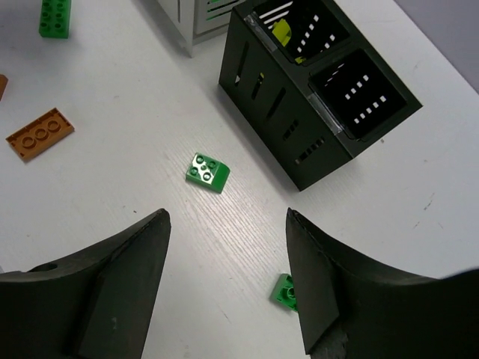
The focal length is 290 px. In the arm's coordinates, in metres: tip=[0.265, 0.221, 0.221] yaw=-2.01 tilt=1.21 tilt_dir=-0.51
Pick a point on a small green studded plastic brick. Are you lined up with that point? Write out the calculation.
Small green studded plastic brick: pixel (206, 171)
Where the gripper would land, going straight down: (201, 251)
Offset right in the image ≈ 0.000 m
Offset up in the image ≈ 0.092 m
Image right, in the arm's axes = (cos(yaw), sin(yaw)) = (cos(-2.01), sin(-2.01)) = (-0.425, -0.905)
Image up, in the arm's axes = (-sin(yaw), cos(yaw)) = (0.905, -0.425)
Move = offset right × image right + offset up × image up = 0.000 × (-0.425, -0.905) + 0.092 × (0.905, -0.425) = (0.083, -0.039) m
Target = tip + move = (0.265, 0.221) + (0.083, -0.039) = (0.348, 0.182) m
Length of the move = √(0.083² + (-0.039)²) = 0.092 m
Lined up (within 0.02 m)? 0.092 ≥ 0.02, so no
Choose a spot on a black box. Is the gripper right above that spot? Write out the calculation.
Black box: pixel (319, 96)
Where the gripper would land, going straight down: (201, 251)
Offset right in the image ≈ 0.095 m
Offset up in the image ≈ 0.132 m
Image right, in the arm's axes = (cos(yaw), sin(yaw)) = (cos(-2.01), sin(-2.01)) = (-0.425, -0.905)
Image up, in the arm's axes = (-sin(yaw), cos(yaw)) = (0.905, -0.425)
Move = offset right × image right + offset up × image up = 0.095 × (-0.425, -0.905) + 0.132 × (0.905, -0.425) = (0.079, -0.142) m
Target = tip + move = (0.265, 0.221) + (0.079, -0.142) = (0.344, 0.079) m
Length of the move = √(0.079² + (-0.142)²) = 0.162 m
Lined up (within 0.02 m)? 0.162 ≥ 0.02, so no
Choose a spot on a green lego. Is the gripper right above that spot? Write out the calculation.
Green lego: pixel (60, 13)
Where the gripper would land, going straight down: (201, 251)
Offset right in the image ≈ -0.201 m
Offset up in the image ≈ 0.297 m
Image right, in the arm's axes = (cos(yaw), sin(yaw)) = (cos(-2.01), sin(-2.01)) = (-0.425, -0.905)
Image up, in the arm's axes = (-sin(yaw), cos(yaw)) = (0.905, -0.425)
Move = offset right × image right + offset up × image up = -0.201 × (-0.425, -0.905) + 0.297 × (0.905, -0.425) = (0.354, 0.056) m
Target = tip + move = (0.265, 0.221) + (0.354, 0.056) = (0.619, 0.277) m
Length of the move = √(0.354² + 0.056²) = 0.358 m
Lined up (within 0.02 m)? 0.358 ≥ 0.02, so no
